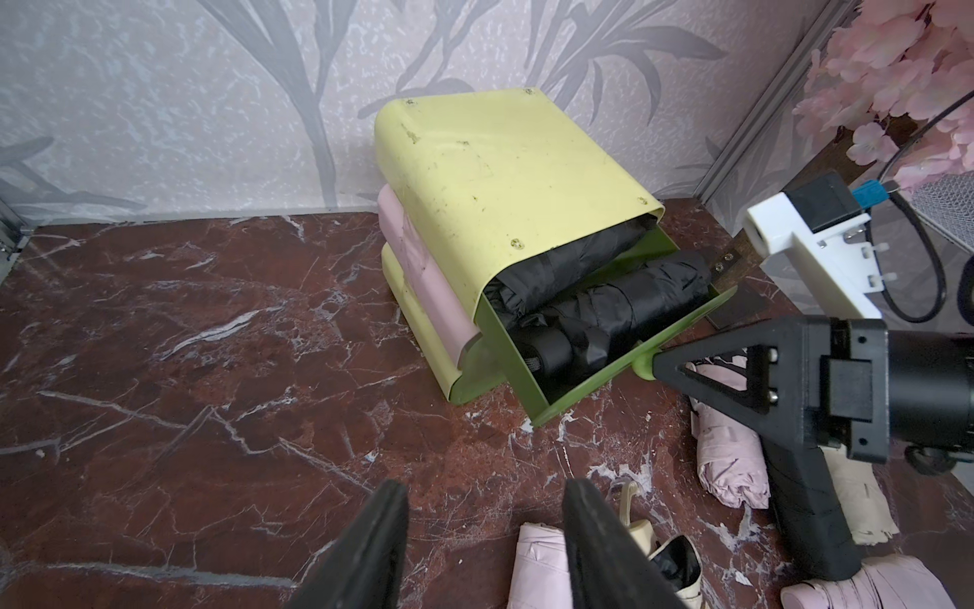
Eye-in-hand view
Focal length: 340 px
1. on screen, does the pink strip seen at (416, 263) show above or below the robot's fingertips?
The pink strip seen at (416, 263) appears above the robot's fingertips in the image.
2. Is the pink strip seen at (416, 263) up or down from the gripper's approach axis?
In the end effector's frame, the vertical direction toward the pink strip seen at (416, 263) is down.
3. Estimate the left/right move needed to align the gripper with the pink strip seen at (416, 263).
Roughly 2.6 in to the left for the pink strip seen at (416, 263).
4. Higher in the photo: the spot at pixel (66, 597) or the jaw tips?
In the photo, the jaw tips appear higher than the spot at pixel (66, 597).
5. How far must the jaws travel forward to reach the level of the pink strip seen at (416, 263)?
Estimated 9.5 in.
